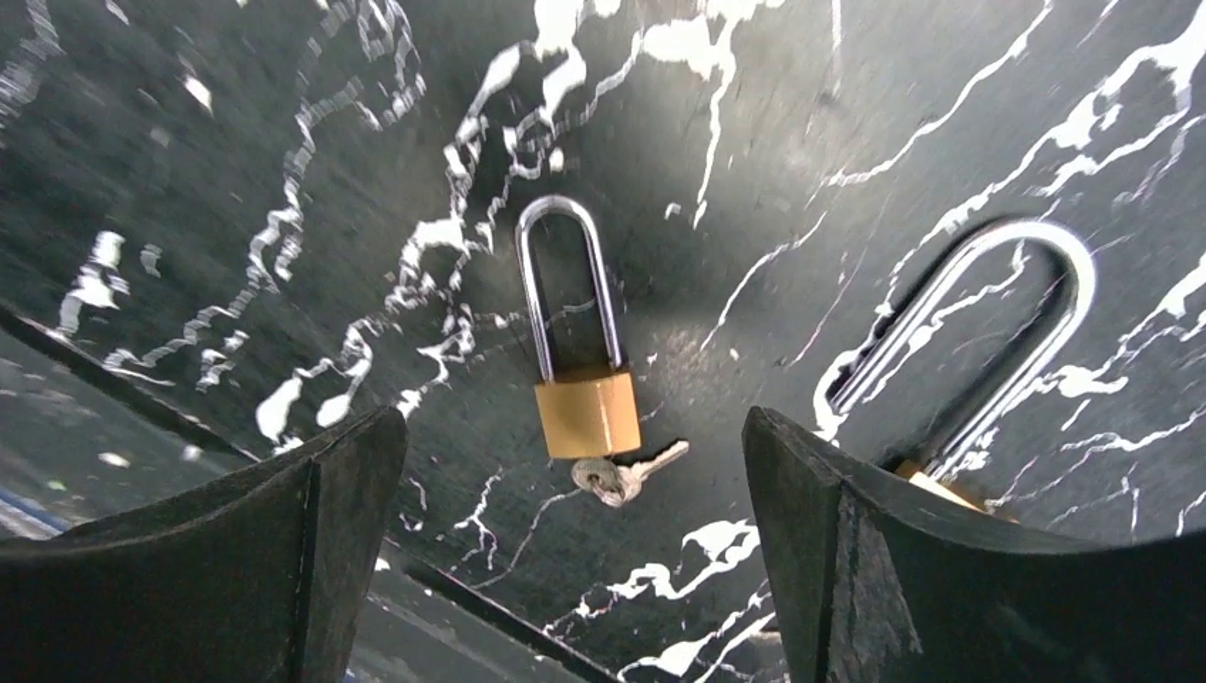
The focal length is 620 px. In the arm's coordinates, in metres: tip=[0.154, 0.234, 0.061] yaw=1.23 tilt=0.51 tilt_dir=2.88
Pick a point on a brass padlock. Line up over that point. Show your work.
Brass padlock: at (588, 397)
Spot straight below the gripper: (583, 349)
Offset right in the image ~ 0.002 m
Offset up in the image ~ -0.011 m
Image right, in the arm's axes = (cos(yaw), sin(yaw)) = (cos(1.23), sin(1.23)) = (0.334, 0.942)
Image up, in the arm's axes = (-sin(yaw), cos(yaw)) = (-0.942, 0.334)
Move = offset right * image right + offset up * image up = 0.002 * (0.334, 0.942) + (-0.011) * (-0.942, 0.334) = (0.011, -0.002) m
Target = tip + move = (0.154, 0.234) + (0.011, -0.002) = (0.165, 0.232) m
Distance to move = sqrt(0.011**2 + (-0.002)**2) = 0.011 m
Lined up already (within 0.02 m)? 0.011 < 0.02, so yes
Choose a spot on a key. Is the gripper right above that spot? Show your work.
Key: at (613, 480)
Spot straight below the gripper: (583, 349)
Offset right in the image ~ 0.009 m
Offset up in the image ~ -0.043 m
Image right, in the arm's axes = (cos(yaw), sin(yaw)) = (cos(1.23), sin(1.23)) = (0.334, 0.942)
Image up, in the arm's axes = (-sin(yaw), cos(yaw)) = (-0.942, 0.334)
Move = offset right * image right + offset up * image up = 0.009 * (0.334, 0.942) + (-0.043) * (-0.942, 0.334) = (0.044, -0.006) m
Target = tip + move = (0.154, 0.234) + (0.044, -0.006) = (0.198, 0.228) m
Distance to move = sqrt(0.044**2 + (-0.006)**2) = 0.044 m
Lined up (within 0.02 m)? 0.044 >= 0.02, so no
